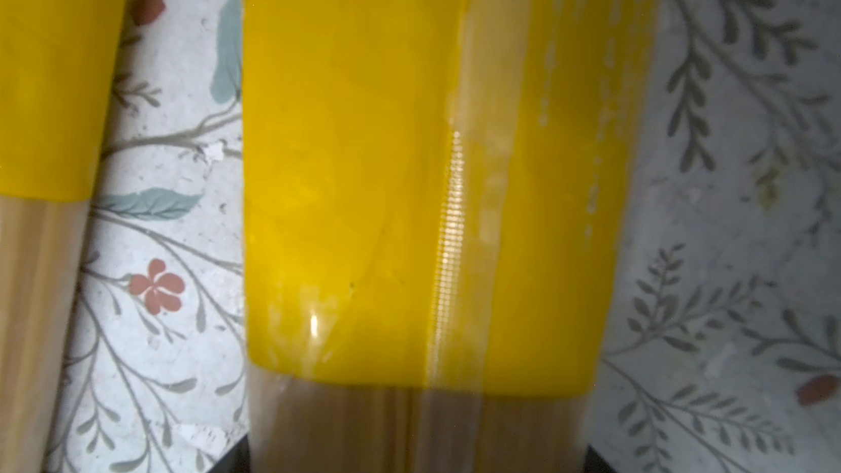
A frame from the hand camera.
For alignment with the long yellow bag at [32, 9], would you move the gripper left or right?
left
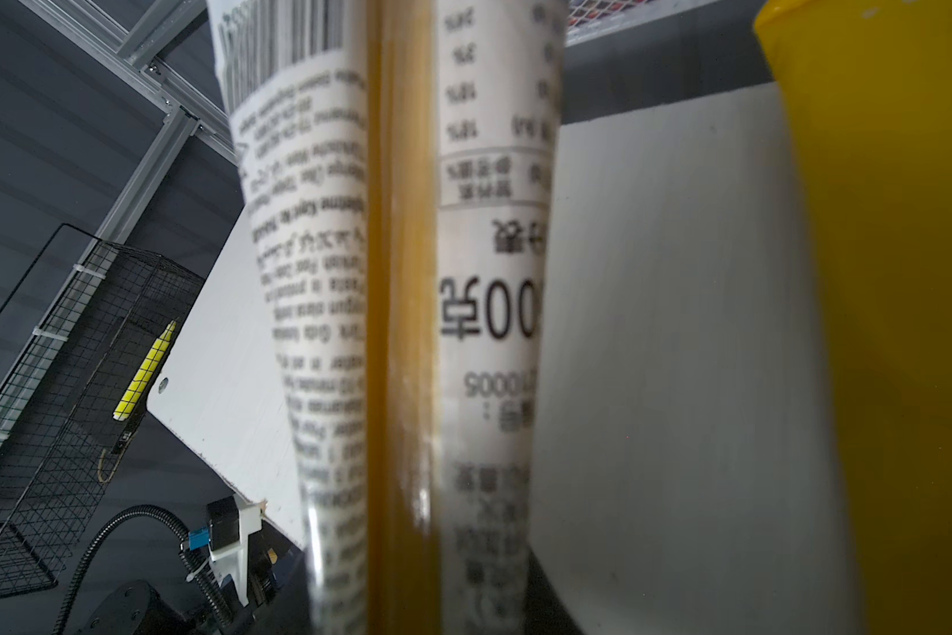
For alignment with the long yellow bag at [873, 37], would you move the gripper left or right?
right
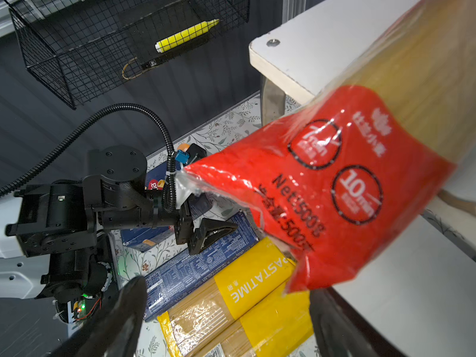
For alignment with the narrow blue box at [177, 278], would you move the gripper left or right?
left
